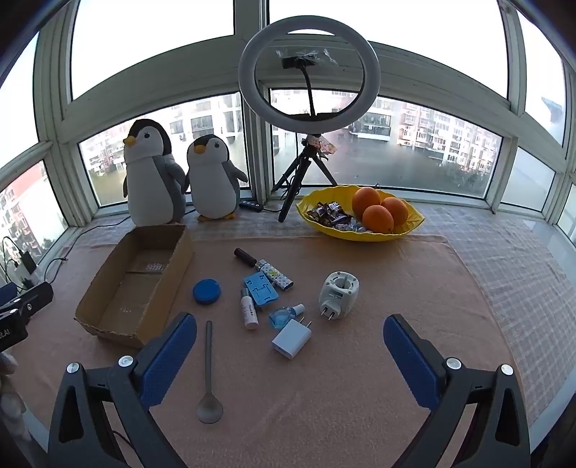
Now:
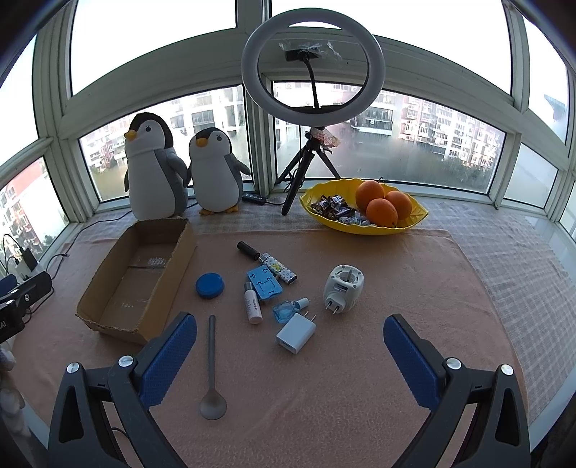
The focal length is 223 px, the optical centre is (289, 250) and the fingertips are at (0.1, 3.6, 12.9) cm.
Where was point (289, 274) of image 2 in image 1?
[285, 280]
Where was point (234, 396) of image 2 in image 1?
[230, 401]
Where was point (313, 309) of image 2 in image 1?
[308, 315]
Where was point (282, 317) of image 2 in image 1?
[278, 323]
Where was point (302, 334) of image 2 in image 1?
[298, 340]
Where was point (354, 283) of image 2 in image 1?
[349, 289]
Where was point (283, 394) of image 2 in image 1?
[279, 399]
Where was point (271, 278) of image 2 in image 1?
[268, 285]
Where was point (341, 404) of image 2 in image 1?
[337, 409]
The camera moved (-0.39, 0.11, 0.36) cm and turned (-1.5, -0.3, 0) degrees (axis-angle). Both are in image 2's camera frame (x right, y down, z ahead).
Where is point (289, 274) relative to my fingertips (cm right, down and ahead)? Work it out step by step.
In image 1: (285, 280)
Lens distortion: small
With the camera's turn undone = (285, 280) rotated by (1.5, 0.3, 0) degrees = (286, 274)
Parallax in x = 286 - 289 = -3 px, too small to triangulate
Estimated depth ≈ 37.8 cm
Right of the camera = (x - centre x) · depth / focal length = (289 - 289) · 37.8 / 223 = 0.0 cm
Down from the camera = (y - centre y) · depth / focal length = (274 - 250) · 37.8 / 223 = 4.1 cm
From the fingertips = (right, down, depth) - fingertips = (0.0, 4.1, 37.8) - (0.1, 3.6, 12.9) = (-0.1, 0.5, 24.9) cm
Would the fingertips close on that exact spot? no
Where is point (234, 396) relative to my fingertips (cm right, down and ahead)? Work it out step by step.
In image 1: (230, 401)
Lens distortion: too large to triangulate
Estimated depth ≈ 23.5 cm
Right of the camera ≈ -7.1 cm
Down from the camera ≈ 18.8 cm
From the fingertips = (right, down, depth) - fingertips = (-7.1, 18.8, 23.5) - (0.1, 3.6, 12.9) = (-7.2, 15.2, 10.6) cm
Would the fingertips close on that exact spot? no
